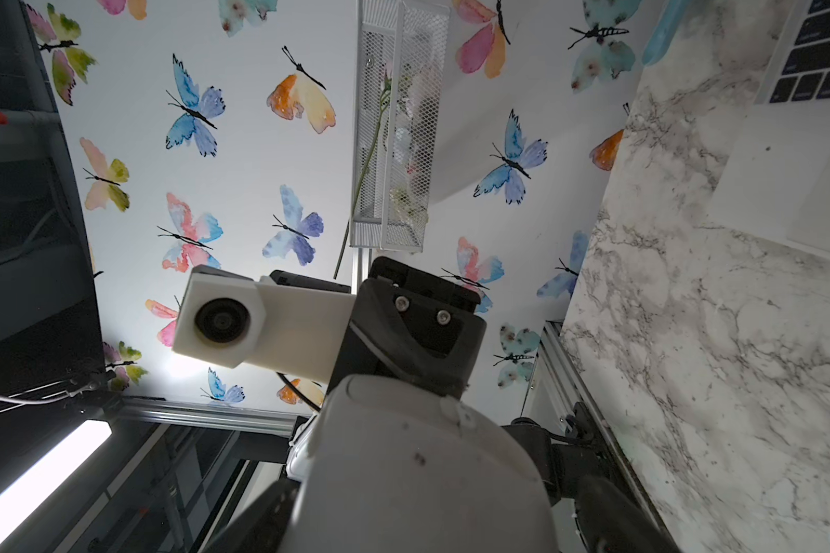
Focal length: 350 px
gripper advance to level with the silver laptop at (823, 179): 19.2 centimetres
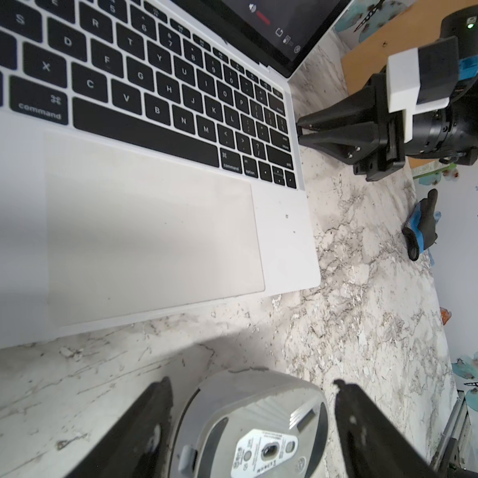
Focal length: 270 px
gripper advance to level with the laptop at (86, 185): 7.2 centimetres
